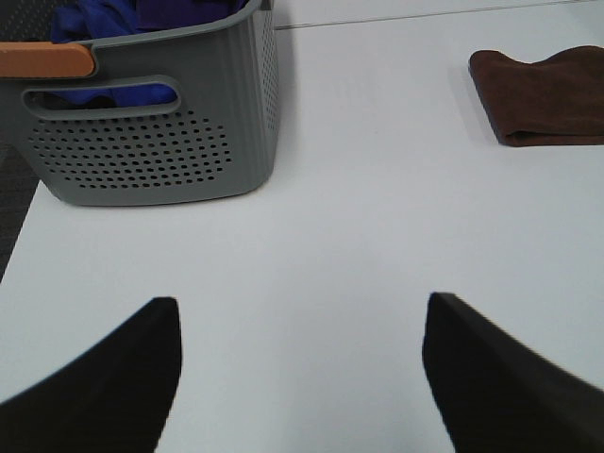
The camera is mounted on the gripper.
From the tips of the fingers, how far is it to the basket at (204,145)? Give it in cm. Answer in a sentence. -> The Euclidean distance from the gripper fingertips to the basket at (204,145) is 32.0 centimeters.
